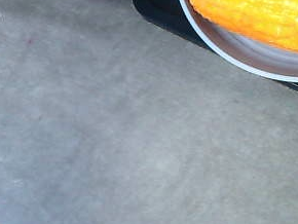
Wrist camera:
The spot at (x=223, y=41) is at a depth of 31.6 cm.
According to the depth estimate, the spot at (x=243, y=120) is 31.6 cm from the camera.
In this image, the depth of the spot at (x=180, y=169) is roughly 32.4 cm.
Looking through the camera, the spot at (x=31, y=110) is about 38.9 cm away.
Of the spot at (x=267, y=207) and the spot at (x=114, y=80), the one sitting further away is the spot at (x=114, y=80).
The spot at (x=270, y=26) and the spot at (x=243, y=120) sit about 6.6 cm from each other.
